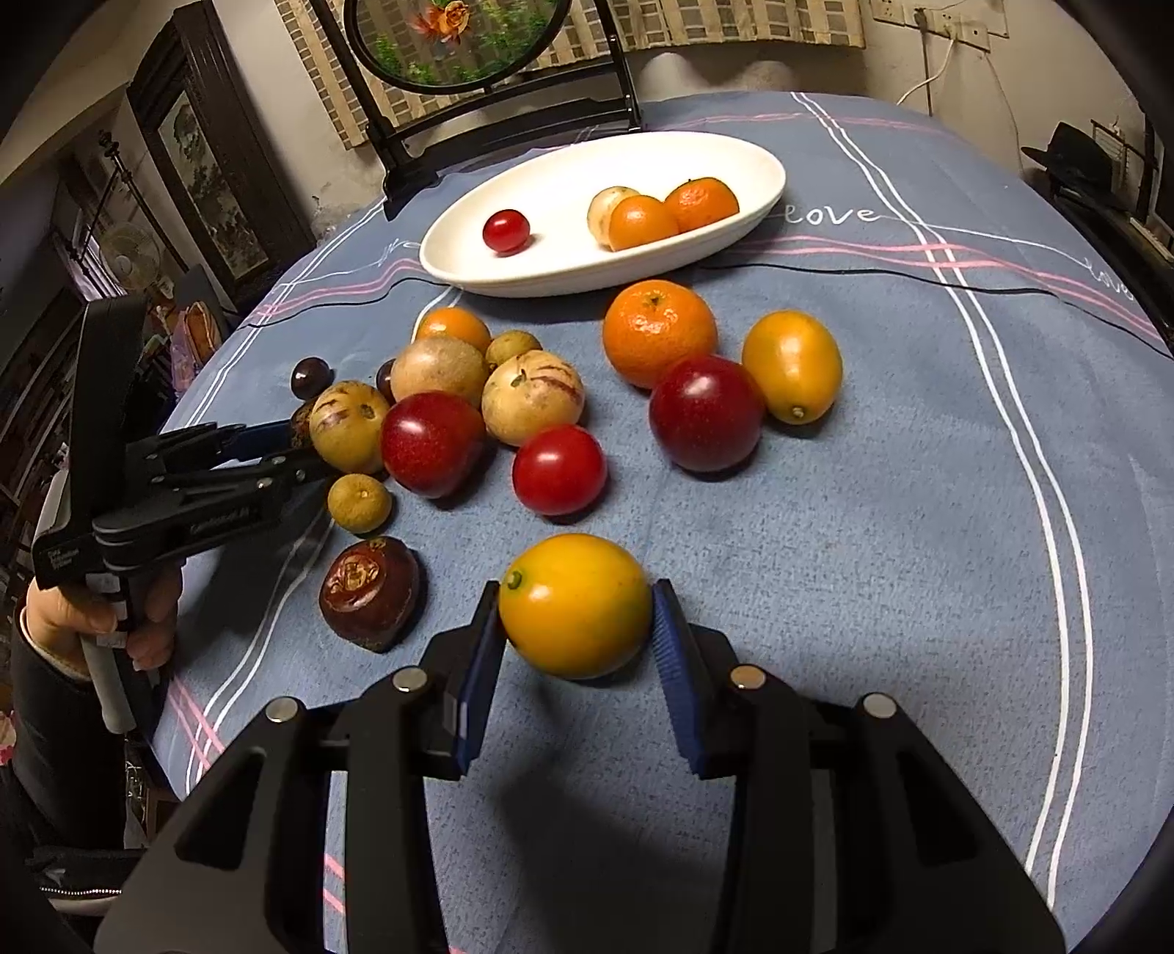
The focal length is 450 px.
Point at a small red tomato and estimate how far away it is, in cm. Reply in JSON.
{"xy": [507, 230], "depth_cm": 26.3}
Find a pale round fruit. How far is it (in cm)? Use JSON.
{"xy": [607, 210], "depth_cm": 22.1}
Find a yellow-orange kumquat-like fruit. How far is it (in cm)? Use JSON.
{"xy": [577, 605], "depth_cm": 9.7}
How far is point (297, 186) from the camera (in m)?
1.166
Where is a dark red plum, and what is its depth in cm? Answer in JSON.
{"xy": [706, 412], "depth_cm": 12.9}
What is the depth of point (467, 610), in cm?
14.2
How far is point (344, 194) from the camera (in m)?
1.198
